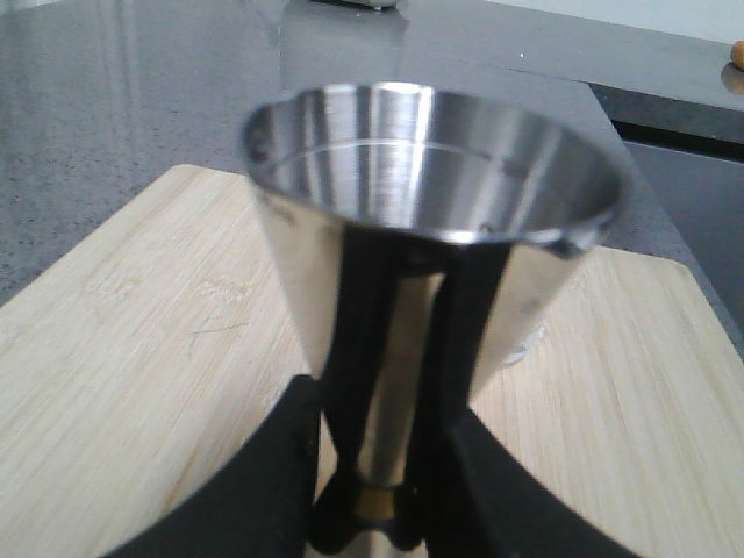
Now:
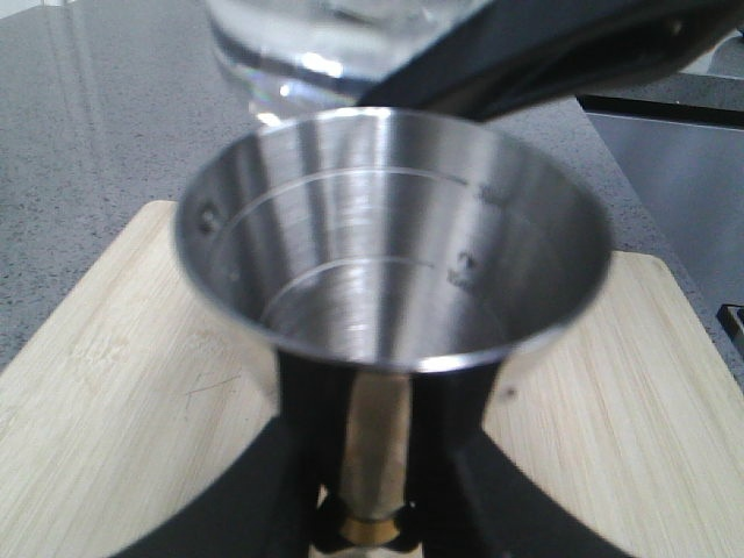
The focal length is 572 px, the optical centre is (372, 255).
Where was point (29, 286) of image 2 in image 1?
[52, 231]
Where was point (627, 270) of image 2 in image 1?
[649, 270]
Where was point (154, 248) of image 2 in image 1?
[176, 204]
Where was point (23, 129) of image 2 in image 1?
[64, 96]
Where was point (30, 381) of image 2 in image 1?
[42, 306]
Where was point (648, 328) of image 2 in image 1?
[666, 325]
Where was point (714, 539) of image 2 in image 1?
[721, 527]
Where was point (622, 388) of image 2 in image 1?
[635, 377]
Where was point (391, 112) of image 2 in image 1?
moved
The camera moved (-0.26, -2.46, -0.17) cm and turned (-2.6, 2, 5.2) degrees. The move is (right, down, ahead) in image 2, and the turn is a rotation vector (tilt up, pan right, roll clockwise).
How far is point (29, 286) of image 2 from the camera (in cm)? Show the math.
Match in image 1: (52, 231)
Lens distortion: small
Without the rotation = (52, 231) rotated by (2.6, -2, -5.2) degrees = (23, 235)
Shift in y = 235 - 286 = -51 px
Pixels from centre = 235 - 255 = -20 px
Depth = (focal length × move down - pixels from centre × move ahead) / shift = (572 × (-2.46) - (-20) × (-0.17)) / (-51) = (-1407.12 - 3.4) / (-51) = -1410.52 / (-51) = 27.7 cm
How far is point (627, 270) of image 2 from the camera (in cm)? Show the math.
Match in image 1: (649, 270)
Lens distortion: small
Without the rotation = (649, 270) rotated by (2.6, -2, -5.2) degrees = (624, 220)
Shift in y = 220 - 270 = -50 px
Pixels from centre = 220 - 255 = -35 px
Depth = (focal length × move down - pixels from centre × move ahead) / shift = (572 × (-2.46) - (-35) × (-0.17)) / (-50) = (-1407.12 - 5.95) / (-50) = -1413.07 / (-50) = 28.3 cm
